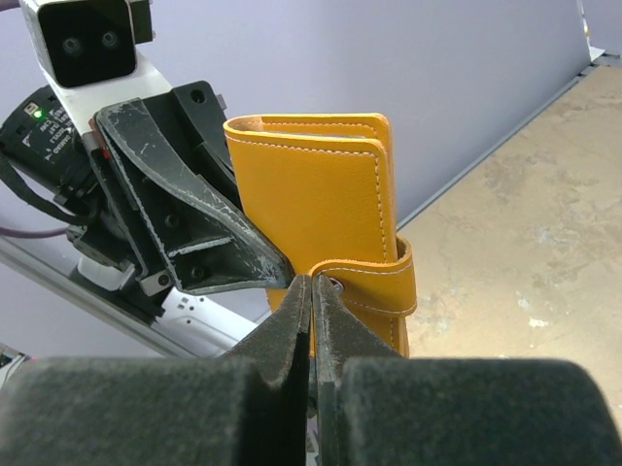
Input: Distance of the spot at (59, 164) from the lens?
Output: About 10.3 inches.
Input: If you stretched a string from the spot at (129, 224) straight to the spot at (463, 292), how long would it be?
Output: 22.3 inches
Input: From this vantage point, how far off is the spot at (180, 202)?
Output: That's 8.4 inches.
